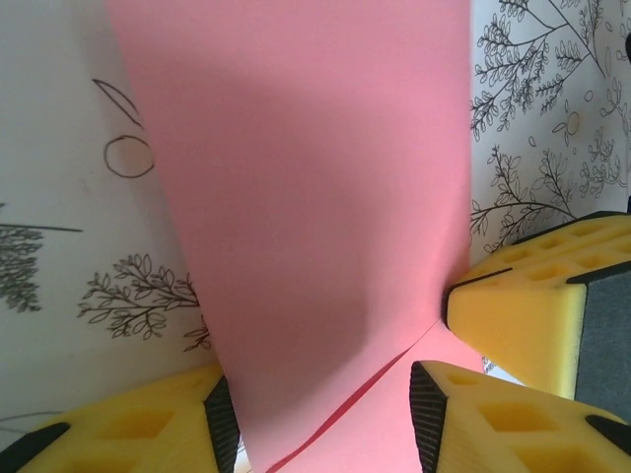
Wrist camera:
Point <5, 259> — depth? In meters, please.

0.065

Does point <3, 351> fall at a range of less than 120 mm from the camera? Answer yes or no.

yes

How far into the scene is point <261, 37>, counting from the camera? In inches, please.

3.0

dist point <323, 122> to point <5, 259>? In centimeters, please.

6.6

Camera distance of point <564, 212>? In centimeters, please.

16.3

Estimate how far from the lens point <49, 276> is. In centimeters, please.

6.9

